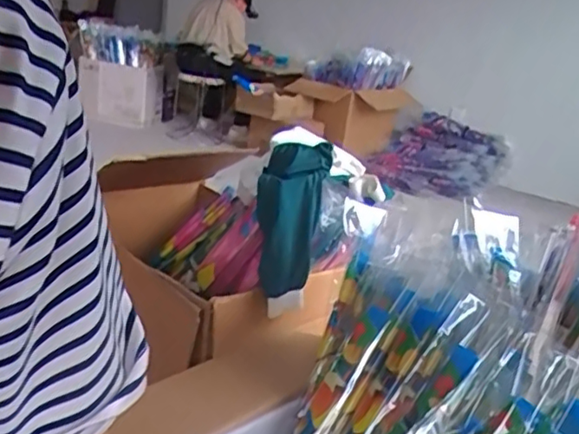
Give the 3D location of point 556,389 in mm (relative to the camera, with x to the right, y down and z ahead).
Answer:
(313, 201, 717)

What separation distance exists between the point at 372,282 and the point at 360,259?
0.203 feet

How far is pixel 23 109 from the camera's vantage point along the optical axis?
8.07 inches

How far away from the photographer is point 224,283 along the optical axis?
1156 mm

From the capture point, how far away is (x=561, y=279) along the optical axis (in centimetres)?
84.5

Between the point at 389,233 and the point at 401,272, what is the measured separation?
0.14m

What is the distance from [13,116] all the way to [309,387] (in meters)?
0.79

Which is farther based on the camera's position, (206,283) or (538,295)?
(206,283)

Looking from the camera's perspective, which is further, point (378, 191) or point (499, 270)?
point (378, 191)

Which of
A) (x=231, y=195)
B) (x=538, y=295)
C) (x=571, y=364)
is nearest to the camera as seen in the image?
(x=571, y=364)

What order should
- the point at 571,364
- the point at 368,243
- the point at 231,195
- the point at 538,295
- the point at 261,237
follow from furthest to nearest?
the point at 231,195, the point at 261,237, the point at 368,243, the point at 538,295, the point at 571,364

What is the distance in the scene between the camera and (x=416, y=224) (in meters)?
1.08

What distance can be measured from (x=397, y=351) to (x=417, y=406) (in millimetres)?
85

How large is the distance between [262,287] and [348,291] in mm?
197

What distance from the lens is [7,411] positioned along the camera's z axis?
0.25 m

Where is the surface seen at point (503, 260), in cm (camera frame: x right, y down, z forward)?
(31.7, 6.5, 90.9)

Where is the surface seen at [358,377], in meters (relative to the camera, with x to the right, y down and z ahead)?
(0.098, 0.228, 0.875)

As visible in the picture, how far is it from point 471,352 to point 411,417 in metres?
0.11

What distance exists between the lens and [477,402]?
779mm

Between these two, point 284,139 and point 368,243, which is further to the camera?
point 284,139

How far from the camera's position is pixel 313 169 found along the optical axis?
1.12m

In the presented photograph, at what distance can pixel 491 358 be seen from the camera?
31.24 inches

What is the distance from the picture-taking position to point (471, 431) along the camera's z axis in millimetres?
736
